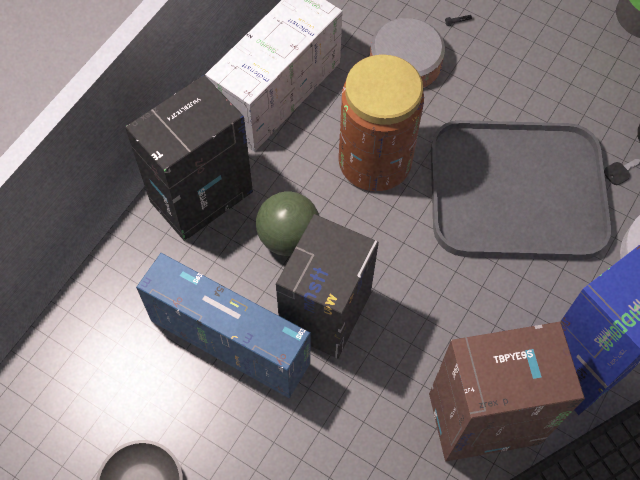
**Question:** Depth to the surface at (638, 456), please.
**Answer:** 85.6 cm

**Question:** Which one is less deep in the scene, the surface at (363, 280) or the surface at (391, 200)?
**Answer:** The surface at (363, 280)

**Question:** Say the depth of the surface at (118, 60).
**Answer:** 86.6 cm

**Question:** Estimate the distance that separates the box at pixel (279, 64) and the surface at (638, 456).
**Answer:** 52.7 cm

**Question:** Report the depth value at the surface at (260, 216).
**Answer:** 92.4 cm

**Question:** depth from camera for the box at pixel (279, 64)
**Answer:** 95.5 cm

